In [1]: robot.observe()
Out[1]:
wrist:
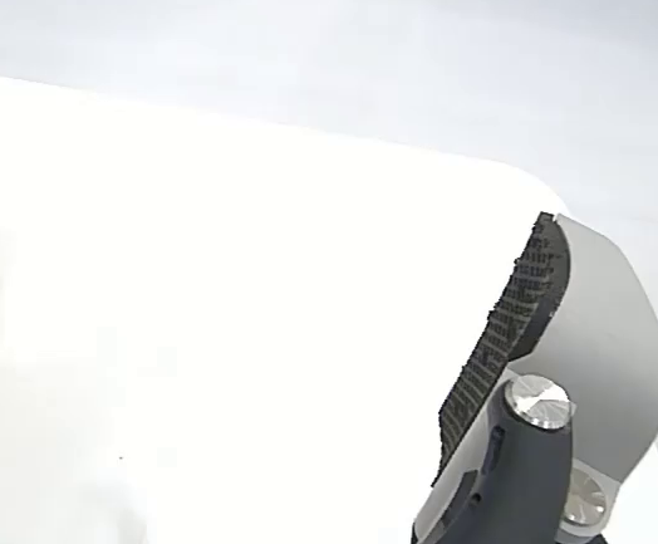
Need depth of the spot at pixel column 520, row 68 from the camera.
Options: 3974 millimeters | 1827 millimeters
1827 millimeters
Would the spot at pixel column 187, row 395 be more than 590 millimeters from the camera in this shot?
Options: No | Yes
No
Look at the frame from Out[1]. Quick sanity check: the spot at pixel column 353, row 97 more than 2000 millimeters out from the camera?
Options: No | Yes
No
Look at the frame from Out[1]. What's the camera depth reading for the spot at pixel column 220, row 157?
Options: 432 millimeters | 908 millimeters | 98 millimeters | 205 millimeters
432 millimeters
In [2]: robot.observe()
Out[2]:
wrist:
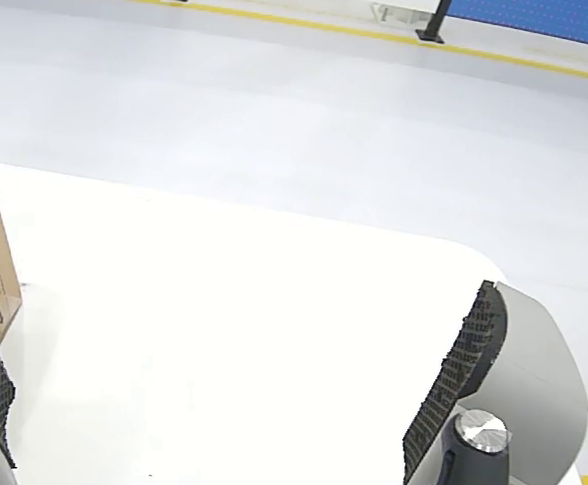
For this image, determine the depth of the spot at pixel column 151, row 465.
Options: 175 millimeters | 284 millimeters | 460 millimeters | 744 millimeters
284 millimeters
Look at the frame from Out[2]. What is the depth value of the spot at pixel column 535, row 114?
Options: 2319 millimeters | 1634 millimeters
2319 millimeters
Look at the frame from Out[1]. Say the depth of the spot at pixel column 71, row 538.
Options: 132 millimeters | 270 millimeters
270 millimeters
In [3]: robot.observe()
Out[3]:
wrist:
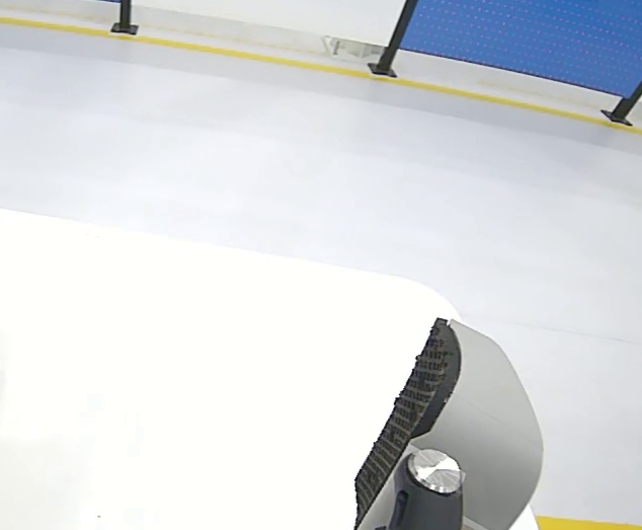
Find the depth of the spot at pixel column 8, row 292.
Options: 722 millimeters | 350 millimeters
350 millimeters
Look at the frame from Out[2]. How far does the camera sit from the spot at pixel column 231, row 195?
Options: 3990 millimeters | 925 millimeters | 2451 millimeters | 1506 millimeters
1506 millimeters
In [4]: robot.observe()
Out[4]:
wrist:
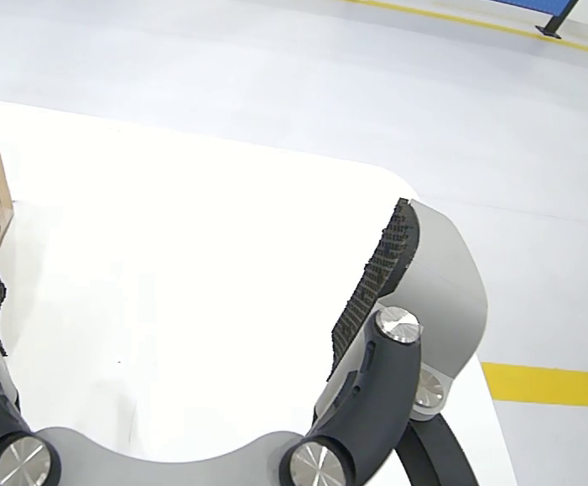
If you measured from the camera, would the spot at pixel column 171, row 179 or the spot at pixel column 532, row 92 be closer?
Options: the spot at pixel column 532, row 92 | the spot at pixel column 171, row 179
the spot at pixel column 171, row 179
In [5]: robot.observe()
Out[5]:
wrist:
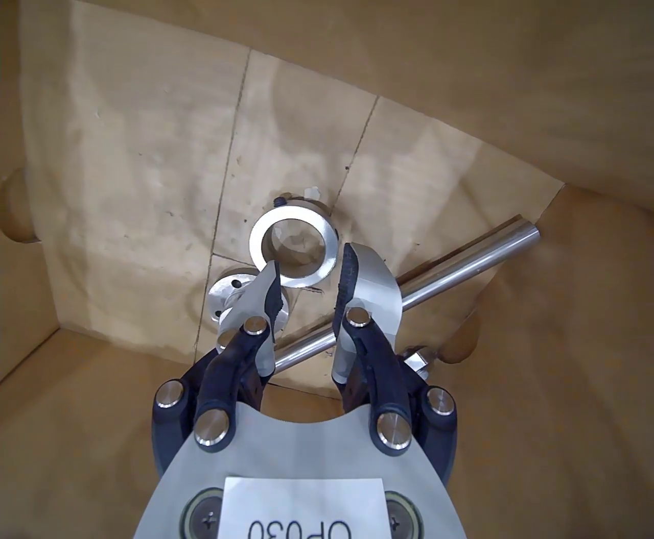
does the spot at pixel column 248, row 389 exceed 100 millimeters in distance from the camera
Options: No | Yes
No
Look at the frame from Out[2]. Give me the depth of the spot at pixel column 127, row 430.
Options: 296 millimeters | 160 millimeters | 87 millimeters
296 millimeters
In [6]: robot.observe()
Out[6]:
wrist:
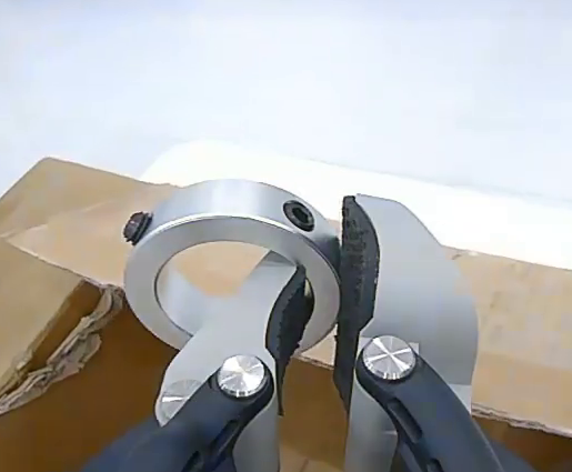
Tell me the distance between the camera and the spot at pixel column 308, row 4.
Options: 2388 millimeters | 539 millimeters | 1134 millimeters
2388 millimeters
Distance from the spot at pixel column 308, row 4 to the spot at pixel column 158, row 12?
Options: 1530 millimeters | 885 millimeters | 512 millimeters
885 millimeters
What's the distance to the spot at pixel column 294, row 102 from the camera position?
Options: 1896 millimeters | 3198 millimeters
1896 millimeters
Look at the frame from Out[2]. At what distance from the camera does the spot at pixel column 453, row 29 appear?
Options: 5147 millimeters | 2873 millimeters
2873 millimeters
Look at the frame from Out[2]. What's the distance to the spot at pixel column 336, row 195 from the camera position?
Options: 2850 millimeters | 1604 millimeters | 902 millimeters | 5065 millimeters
1604 millimeters
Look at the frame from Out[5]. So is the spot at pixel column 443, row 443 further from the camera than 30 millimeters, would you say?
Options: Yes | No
Yes
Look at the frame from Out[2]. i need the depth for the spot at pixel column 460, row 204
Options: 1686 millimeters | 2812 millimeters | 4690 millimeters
1686 millimeters
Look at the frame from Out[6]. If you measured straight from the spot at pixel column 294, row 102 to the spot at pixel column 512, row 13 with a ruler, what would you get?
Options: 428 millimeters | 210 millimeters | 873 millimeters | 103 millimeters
873 millimeters
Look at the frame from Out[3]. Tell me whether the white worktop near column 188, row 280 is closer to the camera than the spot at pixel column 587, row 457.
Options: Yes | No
Yes
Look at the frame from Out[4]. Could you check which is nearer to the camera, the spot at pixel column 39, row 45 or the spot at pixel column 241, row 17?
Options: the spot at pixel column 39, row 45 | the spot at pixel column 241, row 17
the spot at pixel column 39, row 45
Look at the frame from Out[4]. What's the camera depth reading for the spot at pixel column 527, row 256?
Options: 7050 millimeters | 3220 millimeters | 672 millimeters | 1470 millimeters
1470 millimeters
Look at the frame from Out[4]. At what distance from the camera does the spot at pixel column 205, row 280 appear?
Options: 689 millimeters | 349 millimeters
349 millimeters
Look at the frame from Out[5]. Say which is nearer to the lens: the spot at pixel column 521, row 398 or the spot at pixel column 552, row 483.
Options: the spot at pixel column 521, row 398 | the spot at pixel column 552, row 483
the spot at pixel column 552, row 483
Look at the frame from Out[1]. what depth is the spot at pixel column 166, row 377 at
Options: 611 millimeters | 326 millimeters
326 millimeters
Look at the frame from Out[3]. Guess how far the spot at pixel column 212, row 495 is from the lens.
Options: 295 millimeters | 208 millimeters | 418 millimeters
295 millimeters
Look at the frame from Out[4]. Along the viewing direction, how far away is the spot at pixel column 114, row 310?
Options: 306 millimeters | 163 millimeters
306 millimeters
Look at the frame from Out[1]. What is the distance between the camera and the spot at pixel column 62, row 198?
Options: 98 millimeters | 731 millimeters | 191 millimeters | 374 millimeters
374 millimeters
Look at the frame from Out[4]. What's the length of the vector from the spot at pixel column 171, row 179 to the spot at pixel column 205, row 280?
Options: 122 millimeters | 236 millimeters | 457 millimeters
122 millimeters
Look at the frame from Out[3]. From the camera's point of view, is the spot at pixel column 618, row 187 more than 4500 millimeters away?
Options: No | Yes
No
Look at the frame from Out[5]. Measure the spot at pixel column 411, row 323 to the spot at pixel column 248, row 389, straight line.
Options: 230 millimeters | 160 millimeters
160 millimeters
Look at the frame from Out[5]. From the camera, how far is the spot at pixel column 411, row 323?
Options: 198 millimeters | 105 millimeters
198 millimeters
